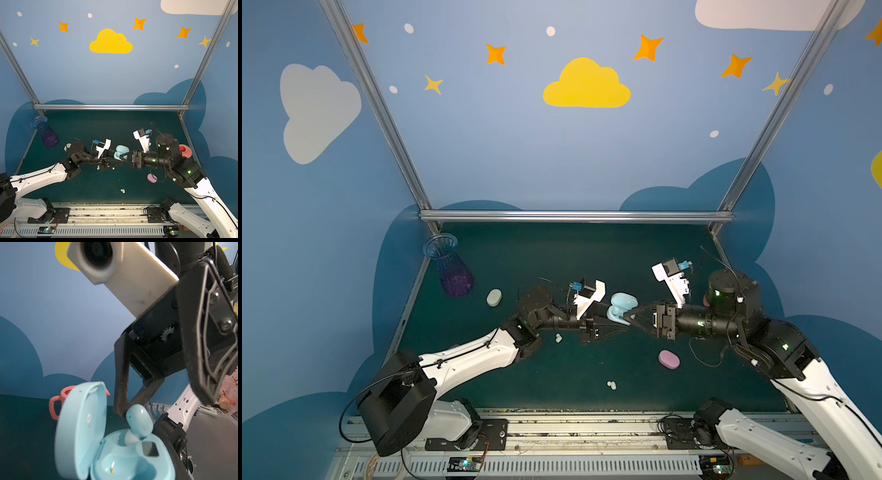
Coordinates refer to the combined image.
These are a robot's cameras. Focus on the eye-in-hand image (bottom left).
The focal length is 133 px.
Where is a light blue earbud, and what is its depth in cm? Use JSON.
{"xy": [140, 422], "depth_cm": 8.8}
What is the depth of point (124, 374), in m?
0.113
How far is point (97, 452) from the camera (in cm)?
9.3
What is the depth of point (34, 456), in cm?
36.2
